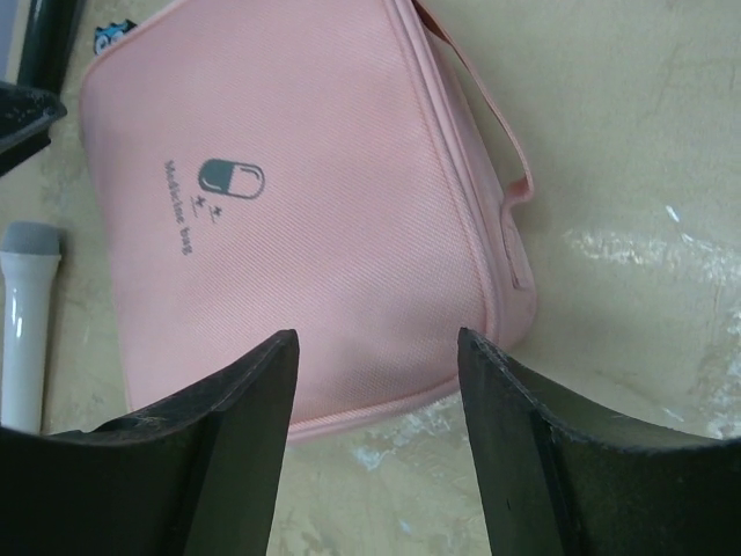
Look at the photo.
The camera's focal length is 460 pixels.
The gripper needs to line up with the thin pink strap seen at column 518, row 158; what side-to-side move does that take?

80mm right

Are you pointing at the case seen at column 313, row 197 closely enough that the miss is under 13mm? Yes or no?

no

How much more forward travel do the fingers need to be level with the case seen at column 313, row 197?

about 77mm

